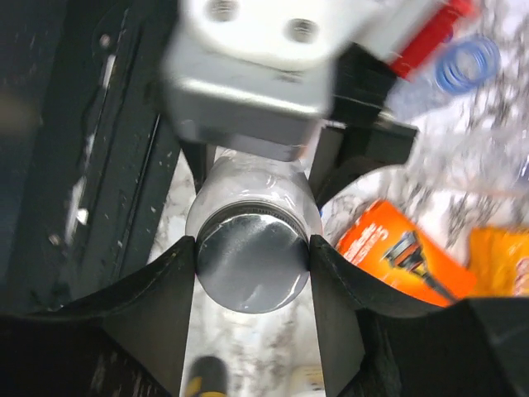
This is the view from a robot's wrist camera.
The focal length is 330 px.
**Question:** By the rule that equal-sized things look smaller with distance, which of two equal-sized objects at these positions would seem smallest, the metal lid at x=252, y=254 or the orange snack pack at x=384, y=244?
**Answer:** the orange snack pack

**Question:** Which way should the wrist shift in the image, right or left, to go from hovering above the orange snack pack at x=384, y=244 to hovering above the metal lid at x=252, y=254?
**Answer:** left

**Question:** To set a sponge in the same half of the image as the orange snack pack at x=384, y=244, should the robot put it in the left or right half?
**Answer:** right

